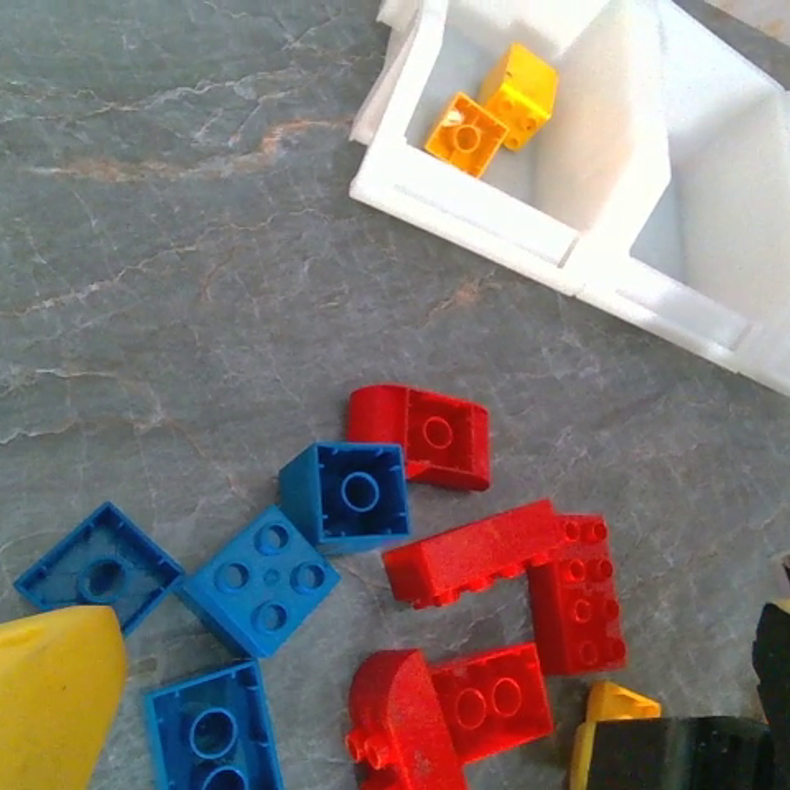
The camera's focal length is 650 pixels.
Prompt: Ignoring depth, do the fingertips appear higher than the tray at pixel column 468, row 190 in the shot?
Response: No.

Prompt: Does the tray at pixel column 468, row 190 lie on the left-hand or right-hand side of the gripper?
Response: My answer: right.

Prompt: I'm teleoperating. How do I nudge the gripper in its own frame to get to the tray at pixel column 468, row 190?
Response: Move 0.013 m right, 0.031 m up and 0.221 m forward.

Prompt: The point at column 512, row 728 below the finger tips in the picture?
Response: Yes.

